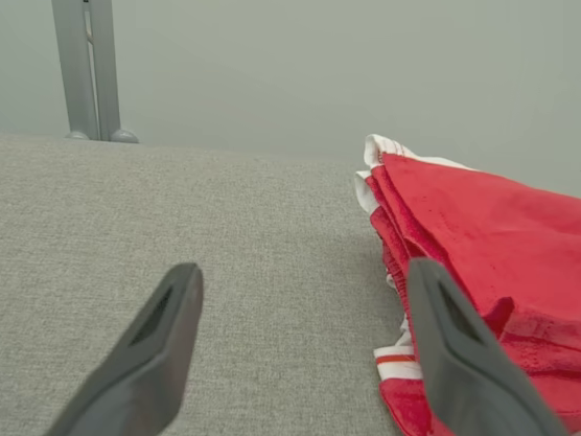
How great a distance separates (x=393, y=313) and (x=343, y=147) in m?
0.538

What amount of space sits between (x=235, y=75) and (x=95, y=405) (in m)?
0.704

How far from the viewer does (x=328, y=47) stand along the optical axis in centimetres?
72.0

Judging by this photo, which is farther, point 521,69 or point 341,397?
point 521,69

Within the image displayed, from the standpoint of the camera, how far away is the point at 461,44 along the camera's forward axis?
723 millimetres

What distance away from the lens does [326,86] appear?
2.456 feet

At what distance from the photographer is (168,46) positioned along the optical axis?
28.16 inches

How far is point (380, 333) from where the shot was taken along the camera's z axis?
269 mm

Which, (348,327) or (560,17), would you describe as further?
(560,17)

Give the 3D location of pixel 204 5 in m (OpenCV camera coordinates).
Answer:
(-0.113, -0.279, 0.688)

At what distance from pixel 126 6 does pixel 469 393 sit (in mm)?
722

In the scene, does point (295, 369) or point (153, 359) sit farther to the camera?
point (295, 369)

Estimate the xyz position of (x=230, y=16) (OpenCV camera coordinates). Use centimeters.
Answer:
(-7.9, -26.8, 69.6)

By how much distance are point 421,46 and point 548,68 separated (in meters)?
0.188

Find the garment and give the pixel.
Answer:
(557,301)

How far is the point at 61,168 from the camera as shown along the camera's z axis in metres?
0.383

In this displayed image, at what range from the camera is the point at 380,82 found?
2.451ft

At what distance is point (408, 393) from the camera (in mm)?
227
